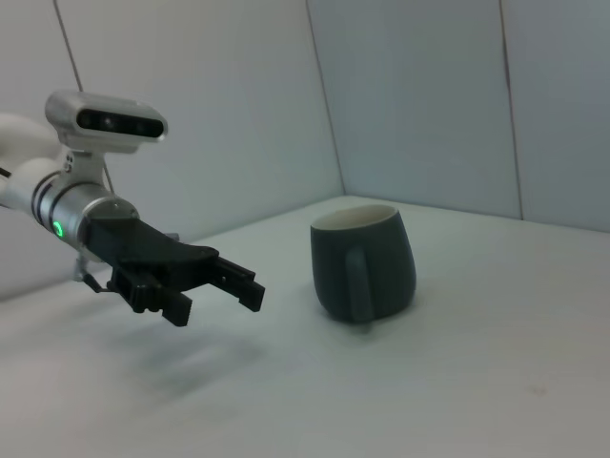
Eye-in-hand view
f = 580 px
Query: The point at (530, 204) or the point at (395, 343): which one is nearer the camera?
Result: point at (395, 343)
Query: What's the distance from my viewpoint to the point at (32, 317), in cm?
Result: 68.3
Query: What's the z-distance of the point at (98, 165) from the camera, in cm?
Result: 50.8
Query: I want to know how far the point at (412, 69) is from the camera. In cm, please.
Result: 77.5
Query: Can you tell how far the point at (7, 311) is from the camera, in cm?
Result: 72.5
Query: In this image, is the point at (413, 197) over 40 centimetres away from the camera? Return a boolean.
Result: true
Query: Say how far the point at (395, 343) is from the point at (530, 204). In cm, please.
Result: 31.0
